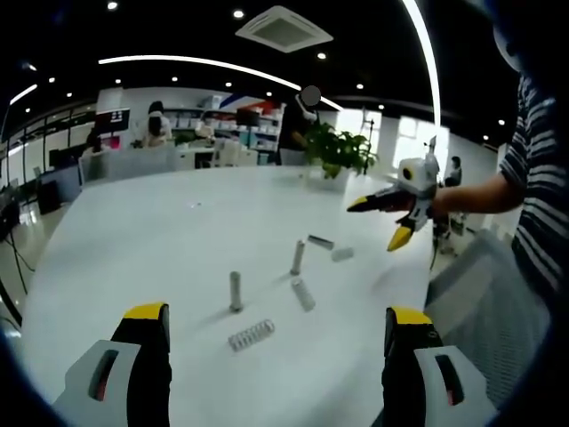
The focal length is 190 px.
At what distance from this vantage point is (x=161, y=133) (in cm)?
180.6

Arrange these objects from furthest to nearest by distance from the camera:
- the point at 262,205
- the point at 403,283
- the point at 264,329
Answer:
the point at 262,205 > the point at 403,283 > the point at 264,329

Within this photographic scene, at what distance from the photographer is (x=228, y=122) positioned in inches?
178.13

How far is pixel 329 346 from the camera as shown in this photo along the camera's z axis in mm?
174

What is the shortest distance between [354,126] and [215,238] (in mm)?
5600

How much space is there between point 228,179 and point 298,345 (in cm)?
82.5

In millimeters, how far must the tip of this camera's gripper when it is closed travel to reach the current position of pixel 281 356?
95

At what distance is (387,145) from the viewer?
4136mm

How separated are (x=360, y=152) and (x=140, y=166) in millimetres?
1202

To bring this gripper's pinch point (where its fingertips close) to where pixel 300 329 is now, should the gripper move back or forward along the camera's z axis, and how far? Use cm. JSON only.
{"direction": "forward", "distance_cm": 8.1}

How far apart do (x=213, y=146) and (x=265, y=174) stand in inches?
90.26

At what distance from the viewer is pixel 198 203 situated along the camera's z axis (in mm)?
538

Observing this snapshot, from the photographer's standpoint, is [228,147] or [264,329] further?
[228,147]

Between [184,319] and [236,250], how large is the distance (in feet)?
0.56

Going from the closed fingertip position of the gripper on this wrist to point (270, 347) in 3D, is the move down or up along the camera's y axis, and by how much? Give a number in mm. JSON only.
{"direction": "down", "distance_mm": 78}

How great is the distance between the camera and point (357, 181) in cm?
137.8

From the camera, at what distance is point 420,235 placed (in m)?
0.50

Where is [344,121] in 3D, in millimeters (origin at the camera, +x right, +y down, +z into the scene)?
(1882, -2948, 4835)

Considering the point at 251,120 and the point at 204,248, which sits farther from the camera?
the point at 251,120

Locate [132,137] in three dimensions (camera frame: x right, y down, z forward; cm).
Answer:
(-368.8, -205.3, 322.5)

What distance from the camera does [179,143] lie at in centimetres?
300.7

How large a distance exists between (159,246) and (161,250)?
1.4 cm

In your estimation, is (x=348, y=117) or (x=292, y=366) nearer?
(x=292, y=366)

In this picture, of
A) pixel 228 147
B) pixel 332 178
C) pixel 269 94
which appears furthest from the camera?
pixel 269 94

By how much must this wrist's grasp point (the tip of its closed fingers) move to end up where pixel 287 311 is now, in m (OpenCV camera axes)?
(0.005, 0.058, 0.106)

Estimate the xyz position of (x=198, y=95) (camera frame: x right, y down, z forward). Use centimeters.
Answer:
(-220.5, -333.5, 387.5)

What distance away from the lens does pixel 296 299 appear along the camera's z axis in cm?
24.4
